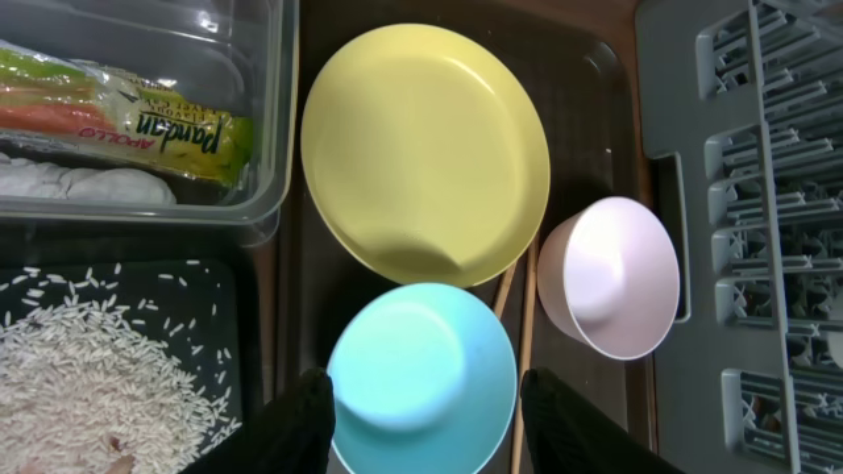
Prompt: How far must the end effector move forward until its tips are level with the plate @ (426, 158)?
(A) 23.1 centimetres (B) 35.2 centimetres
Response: A

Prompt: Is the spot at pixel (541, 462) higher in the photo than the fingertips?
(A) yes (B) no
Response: B

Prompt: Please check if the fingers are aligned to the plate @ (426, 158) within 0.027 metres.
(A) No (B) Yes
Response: B

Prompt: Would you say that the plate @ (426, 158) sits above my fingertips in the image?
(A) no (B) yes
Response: B

